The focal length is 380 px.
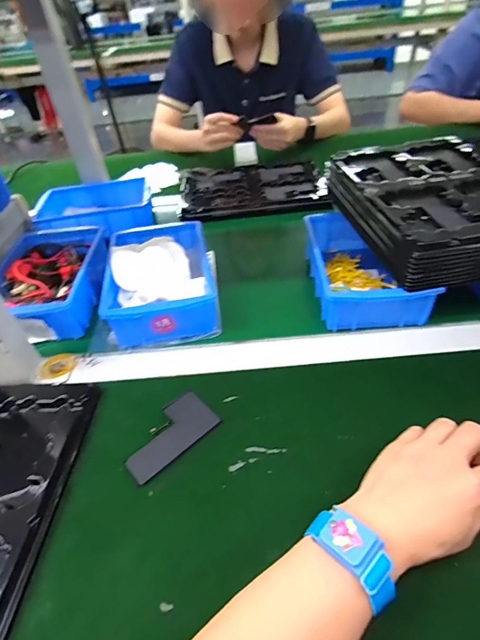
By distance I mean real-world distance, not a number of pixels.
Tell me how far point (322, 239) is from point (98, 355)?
0.364 m

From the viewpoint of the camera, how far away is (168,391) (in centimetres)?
41.1

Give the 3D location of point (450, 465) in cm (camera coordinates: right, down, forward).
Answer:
(15.3, 10.6, 27.6)

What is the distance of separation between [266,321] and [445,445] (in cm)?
29.4

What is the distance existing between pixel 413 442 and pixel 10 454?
384mm

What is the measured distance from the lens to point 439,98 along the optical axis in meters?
0.998

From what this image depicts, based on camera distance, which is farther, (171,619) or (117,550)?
(117,550)

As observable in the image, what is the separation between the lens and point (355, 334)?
1.524 ft

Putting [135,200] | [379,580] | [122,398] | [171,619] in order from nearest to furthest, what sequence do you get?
[379,580] < [171,619] < [122,398] < [135,200]

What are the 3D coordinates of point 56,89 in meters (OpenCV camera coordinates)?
(-0.307, -0.387, 0.634)

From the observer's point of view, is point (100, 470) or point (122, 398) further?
point (122, 398)

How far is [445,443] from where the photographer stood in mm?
296

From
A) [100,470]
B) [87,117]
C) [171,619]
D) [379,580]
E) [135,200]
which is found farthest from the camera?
[135,200]

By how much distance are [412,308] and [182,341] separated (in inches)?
10.98

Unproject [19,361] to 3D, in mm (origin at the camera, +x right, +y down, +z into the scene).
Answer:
(-247, 46, 424)

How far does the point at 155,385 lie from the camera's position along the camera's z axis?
0.417 metres

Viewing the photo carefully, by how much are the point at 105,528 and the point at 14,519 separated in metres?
0.075

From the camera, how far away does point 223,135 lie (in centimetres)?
81.3

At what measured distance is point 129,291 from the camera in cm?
47.0

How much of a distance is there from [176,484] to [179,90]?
102.9cm

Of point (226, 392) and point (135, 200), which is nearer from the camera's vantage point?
point (226, 392)

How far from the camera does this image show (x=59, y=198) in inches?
28.07

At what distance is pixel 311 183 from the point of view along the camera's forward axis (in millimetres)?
753
